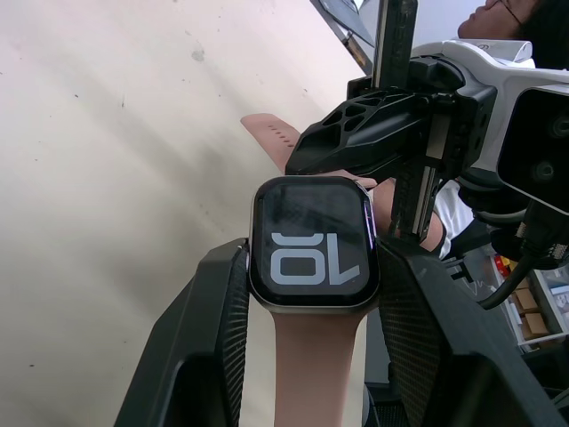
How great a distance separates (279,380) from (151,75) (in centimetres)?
19.2

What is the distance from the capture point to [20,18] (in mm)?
163

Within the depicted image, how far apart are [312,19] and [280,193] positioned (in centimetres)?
57.7

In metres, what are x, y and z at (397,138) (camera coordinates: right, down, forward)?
(0.043, -0.027, 0.128)

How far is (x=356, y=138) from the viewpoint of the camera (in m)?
0.117

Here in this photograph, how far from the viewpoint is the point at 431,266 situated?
7.6 cm

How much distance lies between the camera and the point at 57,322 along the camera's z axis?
11.7 centimetres

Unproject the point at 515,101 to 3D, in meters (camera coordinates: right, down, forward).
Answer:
(0.095, -0.045, 0.138)

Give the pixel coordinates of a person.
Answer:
[508, 17]

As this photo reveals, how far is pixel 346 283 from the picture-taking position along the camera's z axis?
88mm

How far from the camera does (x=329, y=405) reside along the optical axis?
0.098 m

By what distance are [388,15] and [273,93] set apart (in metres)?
0.206

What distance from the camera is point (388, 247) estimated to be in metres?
0.087

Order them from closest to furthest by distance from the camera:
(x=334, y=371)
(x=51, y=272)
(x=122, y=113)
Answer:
1. (x=334, y=371)
2. (x=51, y=272)
3. (x=122, y=113)

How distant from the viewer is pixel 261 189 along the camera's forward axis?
0.337 ft

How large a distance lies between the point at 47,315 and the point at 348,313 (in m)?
0.100

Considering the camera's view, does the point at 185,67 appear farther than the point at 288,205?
Yes

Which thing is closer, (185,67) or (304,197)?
(304,197)
